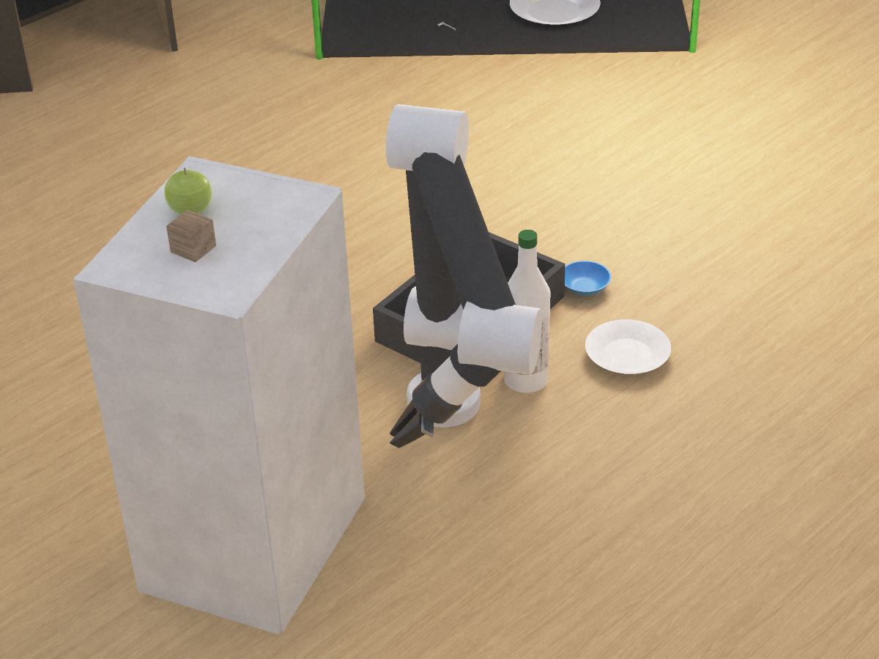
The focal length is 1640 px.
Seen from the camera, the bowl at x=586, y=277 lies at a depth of 10 ft.
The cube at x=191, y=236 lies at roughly 7 ft from the camera.
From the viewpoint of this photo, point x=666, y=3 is 12 ft away.
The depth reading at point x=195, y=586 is 8 ft.
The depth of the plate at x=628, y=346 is 9 ft.
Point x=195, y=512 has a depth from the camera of 7 ft.
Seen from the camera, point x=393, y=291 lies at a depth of 9 ft.
